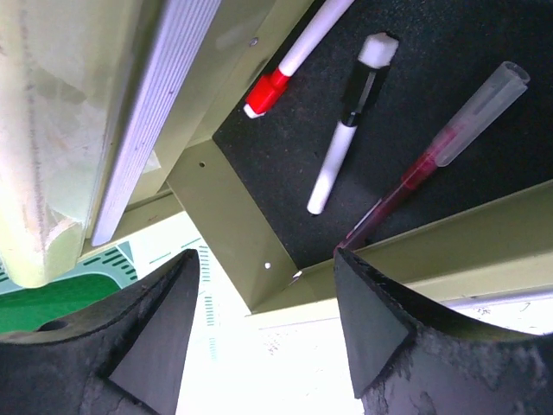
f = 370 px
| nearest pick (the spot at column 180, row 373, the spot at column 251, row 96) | the spot at column 180, row 373 |
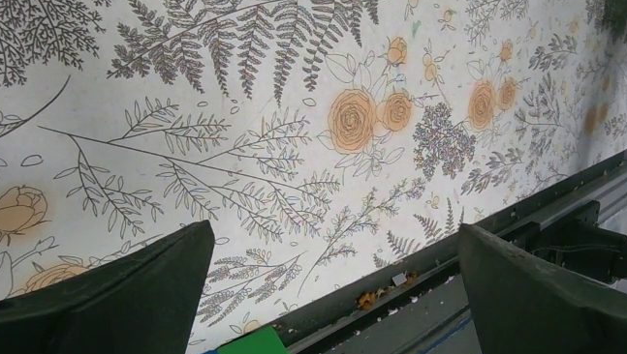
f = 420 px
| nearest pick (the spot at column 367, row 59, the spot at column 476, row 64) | the spot at column 367, row 59 |
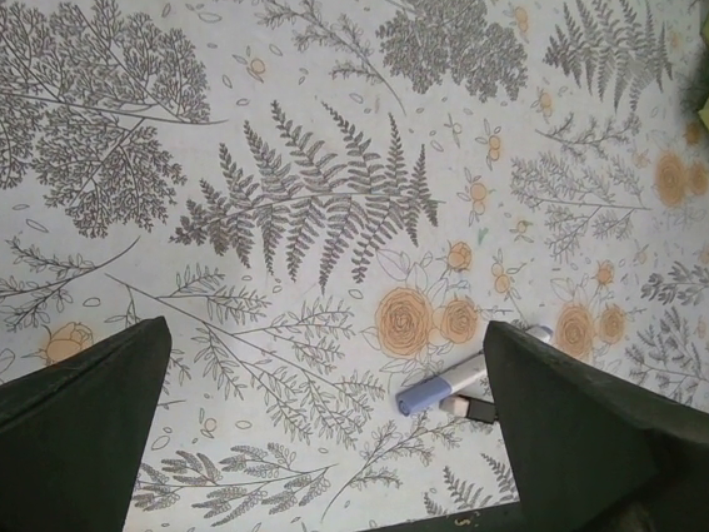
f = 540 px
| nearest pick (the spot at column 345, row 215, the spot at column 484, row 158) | the spot at column 345, row 215 |
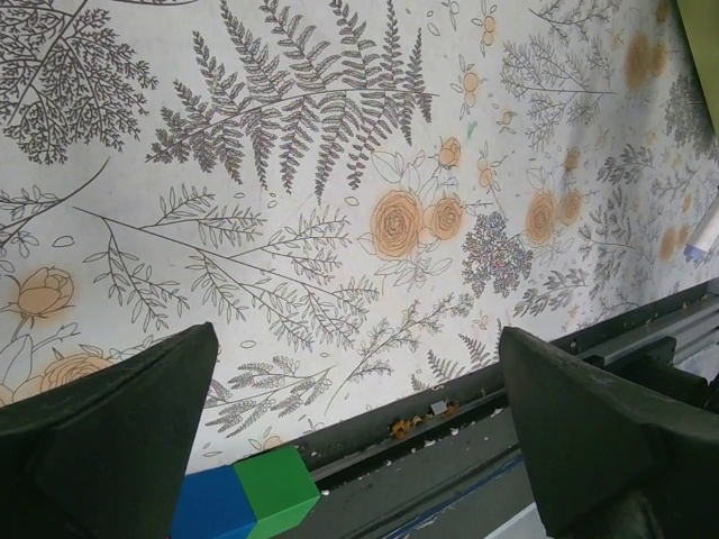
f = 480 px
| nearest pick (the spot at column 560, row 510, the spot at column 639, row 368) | the spot at column 560, row 510 |
